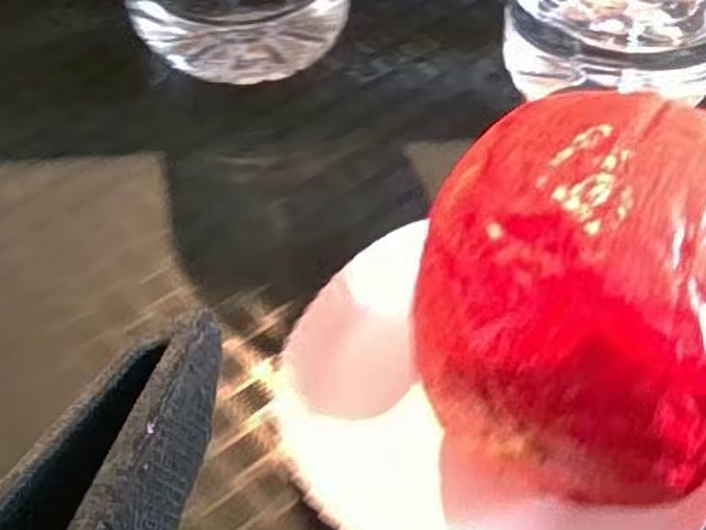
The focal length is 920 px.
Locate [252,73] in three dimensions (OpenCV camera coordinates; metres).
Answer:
(-0.029, -0.056, 0.288)

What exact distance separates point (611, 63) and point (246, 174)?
0.345ft

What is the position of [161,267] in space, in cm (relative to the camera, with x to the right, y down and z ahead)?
(-4.8, 0.1, 24.6)

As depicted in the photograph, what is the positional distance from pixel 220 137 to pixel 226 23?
0.106ft

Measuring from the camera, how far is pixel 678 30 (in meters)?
0.24

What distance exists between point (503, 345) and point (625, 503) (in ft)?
0.14

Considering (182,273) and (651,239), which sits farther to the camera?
(182,273)

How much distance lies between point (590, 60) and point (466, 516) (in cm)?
13.4

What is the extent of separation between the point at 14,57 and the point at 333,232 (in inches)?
4.67

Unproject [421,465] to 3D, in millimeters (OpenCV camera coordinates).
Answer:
(15, 43, 195)

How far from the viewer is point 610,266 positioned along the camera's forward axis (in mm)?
142

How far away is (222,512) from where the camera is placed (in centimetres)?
20.0

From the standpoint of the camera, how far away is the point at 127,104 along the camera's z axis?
11.23 inches

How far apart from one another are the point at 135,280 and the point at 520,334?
0.411 ft

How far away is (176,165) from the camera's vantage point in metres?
0.27

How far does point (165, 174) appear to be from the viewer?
26.7 centimetres

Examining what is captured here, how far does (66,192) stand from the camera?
264 millimetres

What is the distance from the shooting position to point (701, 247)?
0.14m

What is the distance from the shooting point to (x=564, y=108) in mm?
166
